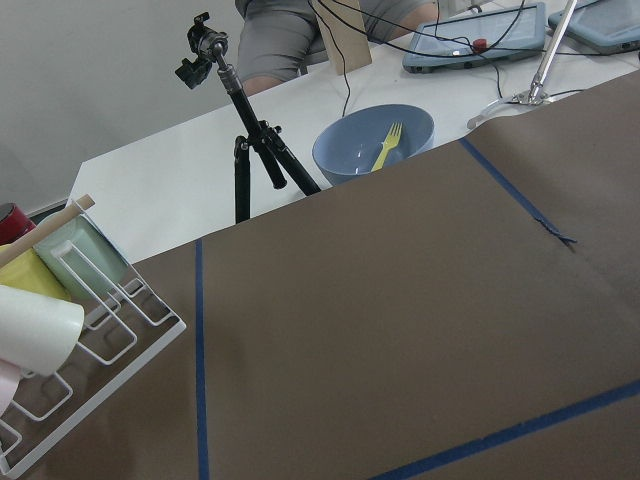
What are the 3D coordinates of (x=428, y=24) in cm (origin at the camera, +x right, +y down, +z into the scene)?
(26.5, -53.6, 114.1)

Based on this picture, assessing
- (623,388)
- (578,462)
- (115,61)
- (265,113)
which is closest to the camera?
(578,462)

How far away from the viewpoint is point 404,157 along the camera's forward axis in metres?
0.77

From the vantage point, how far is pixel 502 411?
14.65 inches

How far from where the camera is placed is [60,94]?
217.4cm

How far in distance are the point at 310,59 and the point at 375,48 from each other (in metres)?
0.26

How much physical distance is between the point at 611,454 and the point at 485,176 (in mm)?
339

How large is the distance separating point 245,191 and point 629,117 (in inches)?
20.28

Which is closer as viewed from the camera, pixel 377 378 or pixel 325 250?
pixel 377 378

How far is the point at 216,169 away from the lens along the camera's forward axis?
998 millimetres

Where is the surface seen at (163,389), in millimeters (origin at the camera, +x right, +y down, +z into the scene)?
(-165, 154, 488)

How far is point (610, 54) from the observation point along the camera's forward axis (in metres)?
0.87

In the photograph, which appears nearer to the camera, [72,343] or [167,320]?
[72,343]

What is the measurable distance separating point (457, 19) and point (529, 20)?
17.4 centimetres

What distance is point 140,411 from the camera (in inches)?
18.77

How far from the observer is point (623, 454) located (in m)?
0.33

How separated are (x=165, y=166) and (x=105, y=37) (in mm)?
1384

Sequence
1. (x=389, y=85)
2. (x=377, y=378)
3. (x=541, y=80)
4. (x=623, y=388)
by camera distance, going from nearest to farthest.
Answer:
(x=623, y=388), (x=377, y=378), (x=541, y=80), (x=389, y=85)

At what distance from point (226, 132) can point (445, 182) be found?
67.9 centimetres

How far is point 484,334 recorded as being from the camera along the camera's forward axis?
42.4cm

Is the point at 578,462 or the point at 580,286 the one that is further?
the point at 580,286

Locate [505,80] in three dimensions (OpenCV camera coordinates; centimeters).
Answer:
(36.2, -31.7, 90.9)

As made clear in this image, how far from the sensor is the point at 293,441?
0.41m
